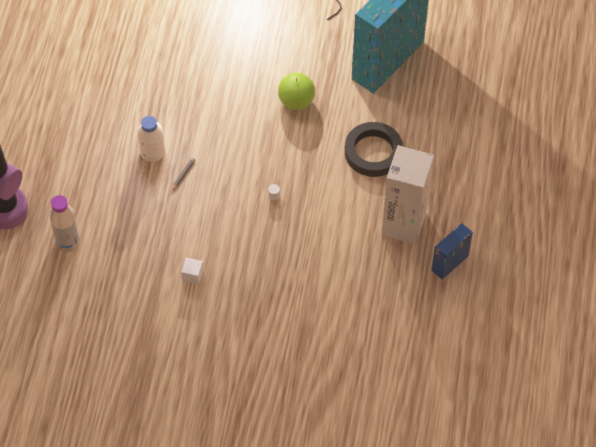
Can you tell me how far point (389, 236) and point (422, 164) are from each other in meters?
0.205

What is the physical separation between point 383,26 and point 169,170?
0.496 m

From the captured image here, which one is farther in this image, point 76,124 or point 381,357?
point 76,124

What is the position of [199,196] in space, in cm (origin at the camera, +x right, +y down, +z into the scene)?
(-18.8, -5.1, 320.3)

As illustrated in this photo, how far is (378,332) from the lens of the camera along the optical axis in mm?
3055

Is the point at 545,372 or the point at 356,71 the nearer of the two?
the point at 545,372

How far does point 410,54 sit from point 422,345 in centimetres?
65.3

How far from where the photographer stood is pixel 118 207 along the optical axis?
3191mm

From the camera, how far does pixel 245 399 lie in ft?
9.794

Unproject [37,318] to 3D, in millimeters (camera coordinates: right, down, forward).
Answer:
(-478, 173, 3067)

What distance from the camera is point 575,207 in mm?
3196

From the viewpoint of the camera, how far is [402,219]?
10.134 feet

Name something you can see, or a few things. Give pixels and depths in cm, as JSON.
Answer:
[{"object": "cube", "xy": [192, 270], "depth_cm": 308.3}]

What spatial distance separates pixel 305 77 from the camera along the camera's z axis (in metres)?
3.272

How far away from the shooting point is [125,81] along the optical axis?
334.2cm

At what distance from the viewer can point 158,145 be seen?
10.519 feet

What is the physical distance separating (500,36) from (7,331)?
3.806ft
